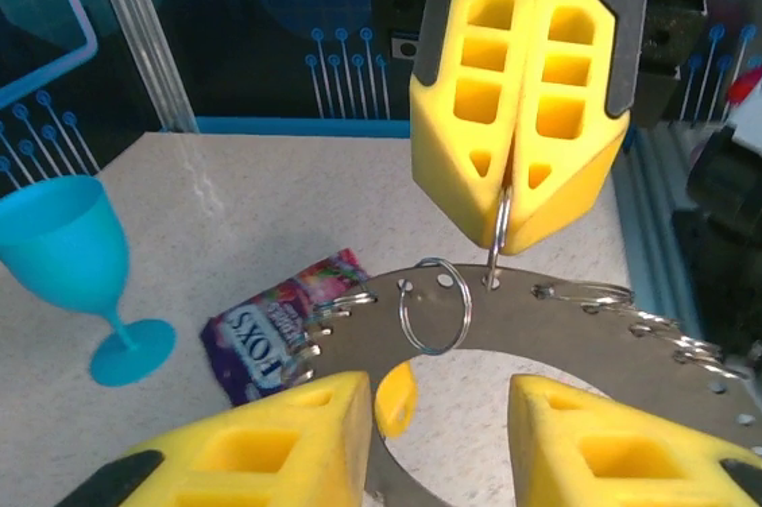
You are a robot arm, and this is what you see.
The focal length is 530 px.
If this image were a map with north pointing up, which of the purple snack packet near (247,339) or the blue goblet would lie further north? The blue goblet.
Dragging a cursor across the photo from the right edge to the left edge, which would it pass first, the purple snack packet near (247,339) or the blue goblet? The purple snack packet.
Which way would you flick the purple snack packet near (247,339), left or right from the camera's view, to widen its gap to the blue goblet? Right.
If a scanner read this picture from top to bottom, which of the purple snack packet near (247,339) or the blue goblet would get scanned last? The purple snack packet.
